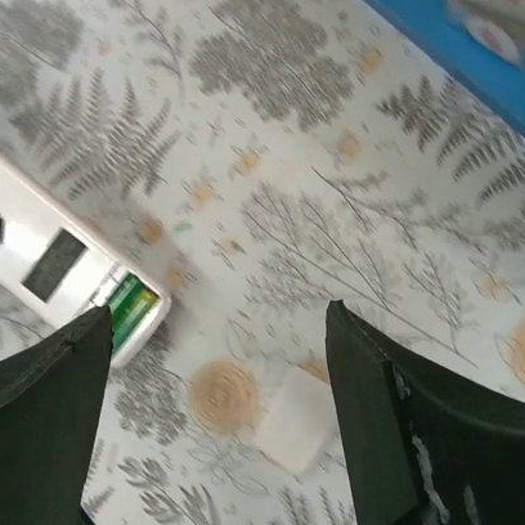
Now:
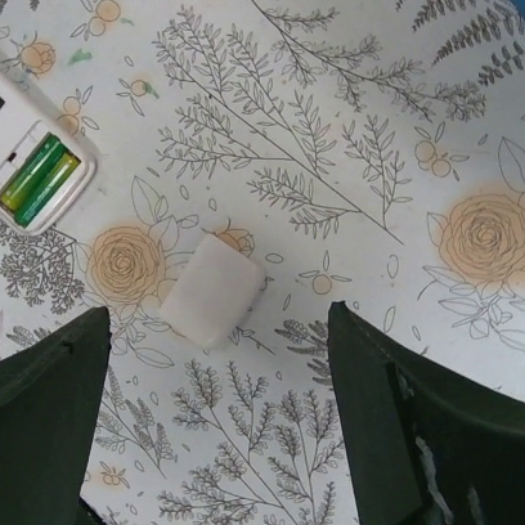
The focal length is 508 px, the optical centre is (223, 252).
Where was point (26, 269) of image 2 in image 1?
[137, 404]
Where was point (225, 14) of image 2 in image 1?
[296, 185]
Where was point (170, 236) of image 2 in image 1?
[261, 370]
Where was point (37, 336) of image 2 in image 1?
[145, 465]
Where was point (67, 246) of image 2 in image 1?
[172, 382]
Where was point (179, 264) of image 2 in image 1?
[269, 395]
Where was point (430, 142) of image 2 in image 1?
[487, 272]
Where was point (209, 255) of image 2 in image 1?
[295, 385]
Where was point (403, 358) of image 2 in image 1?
on the gripper
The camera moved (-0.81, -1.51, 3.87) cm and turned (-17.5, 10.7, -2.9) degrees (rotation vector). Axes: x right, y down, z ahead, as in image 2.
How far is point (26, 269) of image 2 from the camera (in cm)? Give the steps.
In image 1: (137, 404)
Lens distortion: small
Without the rotation = (137, 404) rotated by (17.5, -10.7, 2.9) degrees = (36, 241)
Shift in y = 241 - 269 = -28 px
Pixels from centre = 241 - 252 = -11 px
Depth = (focal length × move down - pixels from centre × move ahead) / shift = (508 × (-1.51) - (-11) × 3.87) / (-28) = (-767.08 - (-42.57)) / (-28) = -724.51 / (-28) = 25.9 cm
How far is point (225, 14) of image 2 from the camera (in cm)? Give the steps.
In image 1: (296, 185)
Lens distortion: small
Without the rotation = (296, 185) rotated by (17.5, -10.7, 2.9) degrees = (210, 18)
Shift in x = 210 - 225 = -15 px
Pixels from centre = 210 - 223 = -13 px
Depth = (focal length × move right - pixels from centre × move ahead) / shift = (508 × (-0.81) - (-13) × 3.87) / (-15) = (-411.48 - (-50.31)) / (-15) = -361.17 / (-15) = 24.1 cm
